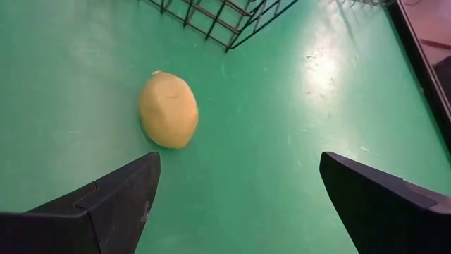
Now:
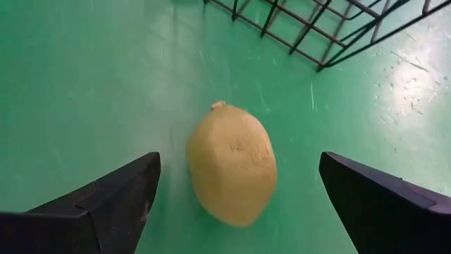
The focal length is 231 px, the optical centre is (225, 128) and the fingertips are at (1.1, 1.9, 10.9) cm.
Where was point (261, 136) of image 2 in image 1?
[187, 90]
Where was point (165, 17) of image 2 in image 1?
[105, 11]
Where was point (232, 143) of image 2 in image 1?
[168, 94]
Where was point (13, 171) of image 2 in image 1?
out of view
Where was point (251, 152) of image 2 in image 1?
[181, 98]
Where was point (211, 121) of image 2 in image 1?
[153, 82]
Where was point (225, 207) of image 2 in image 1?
[167, 133]
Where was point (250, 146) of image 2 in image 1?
[180, 95]
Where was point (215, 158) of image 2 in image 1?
[157, 103]
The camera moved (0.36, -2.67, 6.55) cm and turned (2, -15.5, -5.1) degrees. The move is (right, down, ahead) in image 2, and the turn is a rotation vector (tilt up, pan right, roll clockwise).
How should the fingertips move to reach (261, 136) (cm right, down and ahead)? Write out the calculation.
Same point in image 1: (187, 90)
Lens distortion: small
Corrected for the turn = (187, 90) rotated by (-2, 15.5, 5.1) degrees = (253, 98)
Shift in y = 98 - 136 = -38 px
Pixels from centre = 98 - 128 = -30 px
Depth = (focal length × move down - pixels from centre × move ahead) / shift = (231 × (-2.67) - (-30) × 6.55) / (-38) = (-616.77 - (-196.5)) / (-38) = -420.27 / (-38) = 11.1 cm
Right of the camera = (x - centre x) × depth / focal length = (261 - 225) × 11.1 / 231 = 1.7 cm
Down from the camera = (y - centre y) × depth / focal length = (136 - 128) × 11.1 / 231 = 0.4 cm
From the fingertips = (right, down, depth) - fingertips = (1.7, 0.4, 11.1) - (1.1, 1.9, 10.9) = (0.6, -1.5, 0.2) cm
If I closed now, would that point be between the fingertips? maybe
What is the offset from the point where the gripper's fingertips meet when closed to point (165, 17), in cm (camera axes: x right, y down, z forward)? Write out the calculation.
Same point in image 1: (105, 11)
Lens distortion: small
Corrected for the turn = (105, 11) rotated by (-2, 15.5, 5.1) degrees = (186, 24)
Shift in x = 186 - 165 = 21 px
Pixels from centre = 186 - 225 = -39 px
Depth = (focal length × move right - pixels from centre × move ahead) / shift = (231 × 0.36 - (-39) × 6.55) / 21 = (83.16 - (-255.45)) / 21 = 338.61 / 21 = 16.1 cm
Right of the camera = (x - centre x) × depth / focal length = (165 - 225) × 16.1 / 231 = -4.2 cm
Down from the camera = (y - centre y) × depth / focal length = (17 - 128) × 16.1 / 231 = -7.7 cm
From the fingertips = (right, down, depth) - fingertips = (-4.2, -7.7, 16.1) - (1.1, 1.9, 10.9) = (-5.3, -9.6, 5.2) cm
If I closed now, would that point be between the fingertips? no
